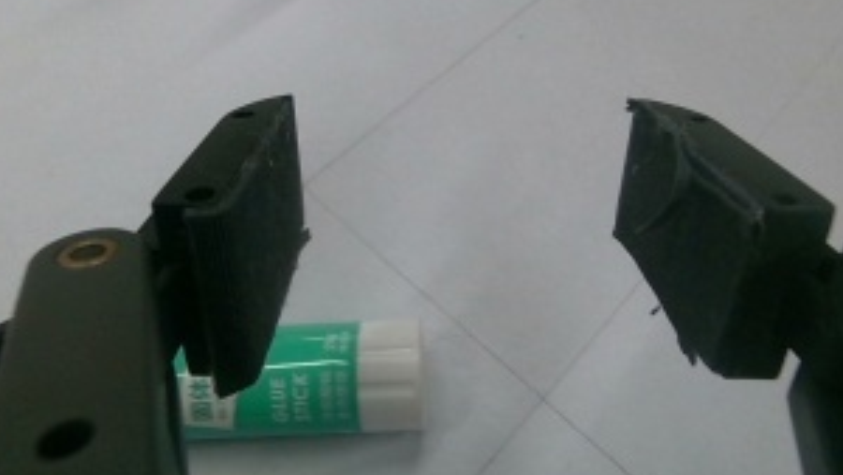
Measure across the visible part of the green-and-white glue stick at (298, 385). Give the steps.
Real span: about 2.4 cm
Edges: (296, 324), (301, 433)
Apparent span = sqrt((301 - 296)^2 + (433 - 324)^2) = 109 px
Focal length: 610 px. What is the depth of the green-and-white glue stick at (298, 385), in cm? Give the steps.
Depth = focal length * real span / apparent span = 610 * 2.4 / 109 = 13.4 cm
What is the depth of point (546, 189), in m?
0.183
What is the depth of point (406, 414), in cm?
13.2
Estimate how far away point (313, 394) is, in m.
0.131
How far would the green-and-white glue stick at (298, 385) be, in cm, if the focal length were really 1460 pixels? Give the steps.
Depth = focal length * real span / apparent span = 1460 * 2.4 / 109 = 32.1 cm
